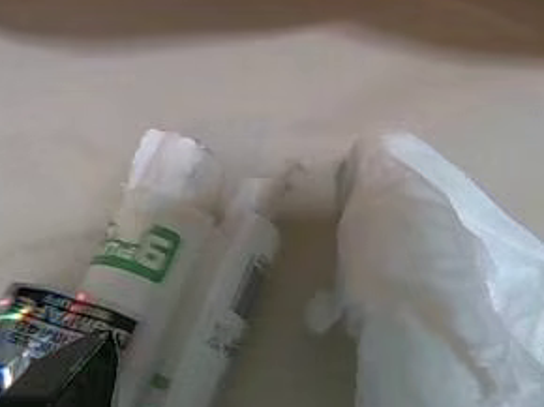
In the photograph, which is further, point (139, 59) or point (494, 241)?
point (139, 59)

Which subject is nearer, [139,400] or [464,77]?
[139,400]

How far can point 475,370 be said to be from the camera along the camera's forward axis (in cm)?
9.6

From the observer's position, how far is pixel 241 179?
14.6 centimetres

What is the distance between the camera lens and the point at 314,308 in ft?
0.45

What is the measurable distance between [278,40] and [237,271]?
61 millimetres

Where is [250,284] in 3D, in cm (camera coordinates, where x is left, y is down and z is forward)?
(0.4, 1.3, 12.6)

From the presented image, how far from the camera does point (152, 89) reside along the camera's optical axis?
163 mm

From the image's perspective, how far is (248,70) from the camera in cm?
16.2

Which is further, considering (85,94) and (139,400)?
(85,94)

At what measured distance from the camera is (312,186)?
14.9 centimetres

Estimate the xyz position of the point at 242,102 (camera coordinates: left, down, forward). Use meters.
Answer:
(0.006, -0.021, 0.159)

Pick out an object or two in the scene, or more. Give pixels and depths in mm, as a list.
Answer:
- crumpled white tissue (453, 364): 97 mm

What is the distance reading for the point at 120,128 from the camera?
0.522ft

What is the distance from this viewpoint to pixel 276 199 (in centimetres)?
14.6

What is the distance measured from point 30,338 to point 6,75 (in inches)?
2.90

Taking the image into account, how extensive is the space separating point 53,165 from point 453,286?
0.297 ft
